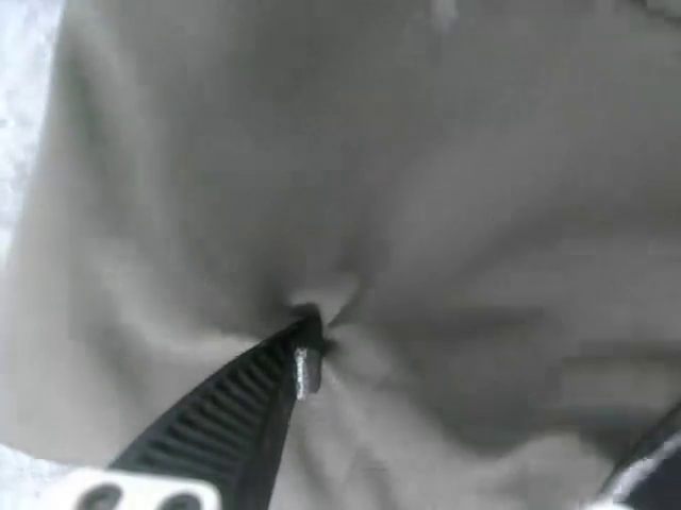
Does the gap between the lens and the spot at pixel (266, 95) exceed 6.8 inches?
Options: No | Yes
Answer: No
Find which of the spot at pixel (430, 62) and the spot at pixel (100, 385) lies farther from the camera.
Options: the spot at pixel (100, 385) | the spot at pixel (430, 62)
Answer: the spot at pixel (100, 385)
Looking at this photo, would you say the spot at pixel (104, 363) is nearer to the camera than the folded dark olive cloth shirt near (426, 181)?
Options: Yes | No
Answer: No
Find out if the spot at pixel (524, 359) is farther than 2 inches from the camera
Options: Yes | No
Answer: Yes
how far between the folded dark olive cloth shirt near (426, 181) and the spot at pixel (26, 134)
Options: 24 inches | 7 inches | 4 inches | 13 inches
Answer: 4 inches
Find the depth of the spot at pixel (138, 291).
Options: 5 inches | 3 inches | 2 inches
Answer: 5 inches
